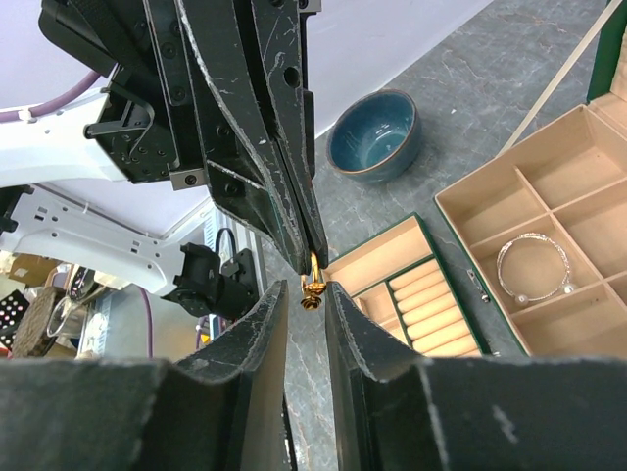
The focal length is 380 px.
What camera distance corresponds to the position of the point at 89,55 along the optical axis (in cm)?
23.3

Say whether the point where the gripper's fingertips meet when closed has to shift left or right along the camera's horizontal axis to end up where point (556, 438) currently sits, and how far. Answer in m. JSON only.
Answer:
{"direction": "right", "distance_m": 0.021}

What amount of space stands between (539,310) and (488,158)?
0.689 ft

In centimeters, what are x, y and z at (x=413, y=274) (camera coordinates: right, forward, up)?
(12.0, 44.9, -4.4)

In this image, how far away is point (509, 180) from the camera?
0.43 meters

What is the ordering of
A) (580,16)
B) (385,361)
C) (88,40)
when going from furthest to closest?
1. (580,16)
2. (88,40)
3. (385,361)

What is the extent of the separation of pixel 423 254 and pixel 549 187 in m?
0.15

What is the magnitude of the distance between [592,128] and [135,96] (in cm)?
41.4

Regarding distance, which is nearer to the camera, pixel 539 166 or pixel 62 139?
pixel 62 139

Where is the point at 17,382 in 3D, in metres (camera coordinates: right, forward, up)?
(-0.026, 0.033, -0.013)

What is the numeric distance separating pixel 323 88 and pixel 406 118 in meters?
0.22

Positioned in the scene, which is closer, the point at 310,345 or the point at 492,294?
the point at 492,294

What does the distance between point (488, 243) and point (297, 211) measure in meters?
0.32

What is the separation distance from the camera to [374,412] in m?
0.05

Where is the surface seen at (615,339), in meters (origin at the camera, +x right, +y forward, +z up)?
(0.258, 0.322, -0.087)

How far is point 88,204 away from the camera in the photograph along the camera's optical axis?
0.80m

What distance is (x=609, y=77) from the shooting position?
348mm

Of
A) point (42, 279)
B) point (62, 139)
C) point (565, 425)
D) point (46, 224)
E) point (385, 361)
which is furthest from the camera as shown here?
point (42, 279)

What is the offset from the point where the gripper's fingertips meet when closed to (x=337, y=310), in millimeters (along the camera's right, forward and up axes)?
(9, -40, 0)

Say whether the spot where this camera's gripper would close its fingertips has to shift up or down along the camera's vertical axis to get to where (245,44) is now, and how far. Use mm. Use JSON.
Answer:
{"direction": "up", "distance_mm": 102}

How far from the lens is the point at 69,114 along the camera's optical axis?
297 mm

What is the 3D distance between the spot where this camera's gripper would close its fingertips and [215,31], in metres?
0.11

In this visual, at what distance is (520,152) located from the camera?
0.40 metres

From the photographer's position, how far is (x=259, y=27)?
15.5 centimetres

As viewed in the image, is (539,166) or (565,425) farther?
(539,166)

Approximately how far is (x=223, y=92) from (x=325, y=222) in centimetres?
45.6

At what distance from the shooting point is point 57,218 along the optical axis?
42.2cm
